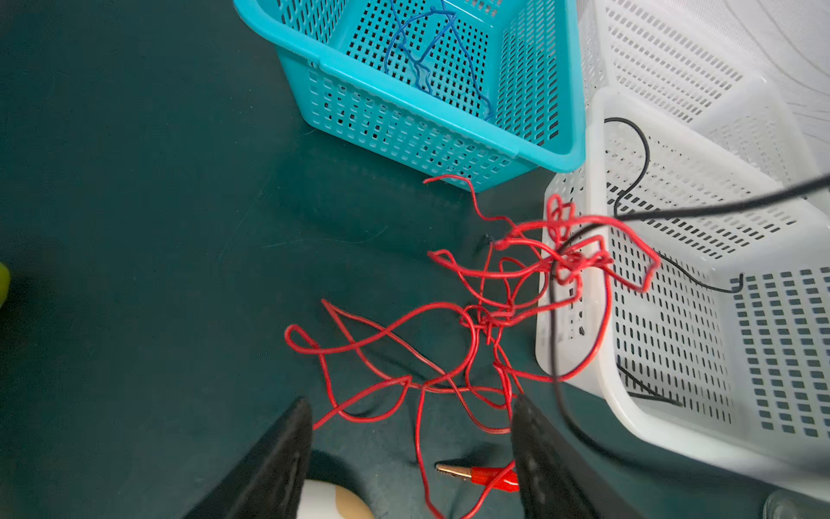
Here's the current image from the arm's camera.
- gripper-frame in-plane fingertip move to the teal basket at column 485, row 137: right by 5.4 centimeters, up by 6.3 centimeters
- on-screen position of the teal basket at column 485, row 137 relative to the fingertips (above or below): above
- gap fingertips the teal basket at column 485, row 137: 16.8 centimeters
